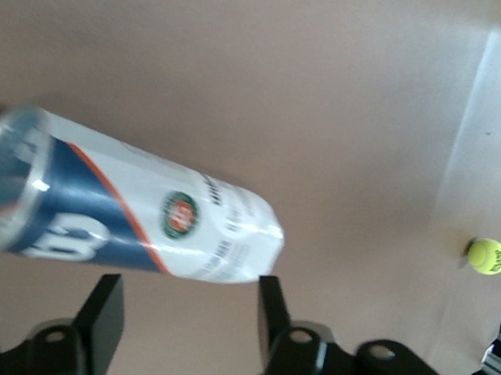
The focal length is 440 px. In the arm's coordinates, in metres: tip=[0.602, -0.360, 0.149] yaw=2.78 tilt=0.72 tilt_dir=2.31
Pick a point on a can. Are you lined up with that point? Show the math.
Can: at (123, 213)
Going straight down, the gripper lands at: (95, 222)
Offset right in the picture ~ 0.016 m
Offset up in the picture ~ -0.002 m
Picture right, in the arm's axes = (cos(yaw), sin(yaw)) = (cos(2.78), sin(2.78)) = (-0.935, 0.354)
Picture up, in the arm's axes = (-sin(yaw), cos(yaw)) = (-0.354, -0.935)
Move = offset right * picture right + offset up * picture up = 0.016 * (-0.935, 0.354) + (-0.002) * (-0.354, -0.935) = (-0.014, 0.008) m
Target = tip + move = (0.602, -0.360) + (-0.014, 0.008) = (0.588, -0.352) m
Distance to move = sqrt((-0.014)**2 + 0.008**2) = 0.016 m
Lined up (within 0.02 m)? 0.016 < 0.02, so yes
